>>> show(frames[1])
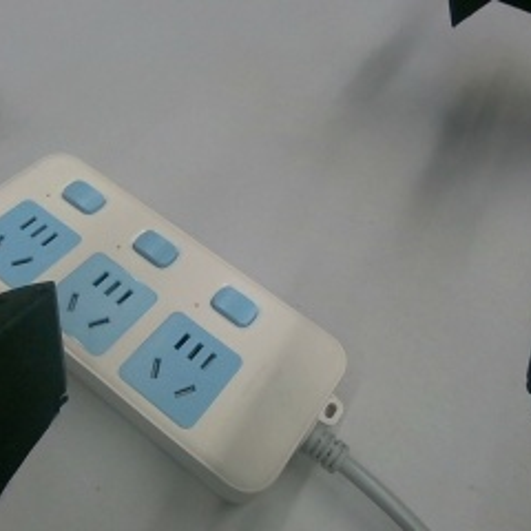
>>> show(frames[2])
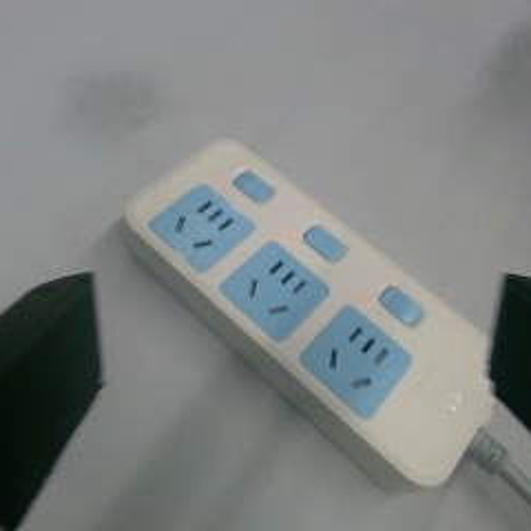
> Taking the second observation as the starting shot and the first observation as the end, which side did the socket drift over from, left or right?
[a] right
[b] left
a
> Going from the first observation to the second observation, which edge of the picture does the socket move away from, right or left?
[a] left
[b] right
a
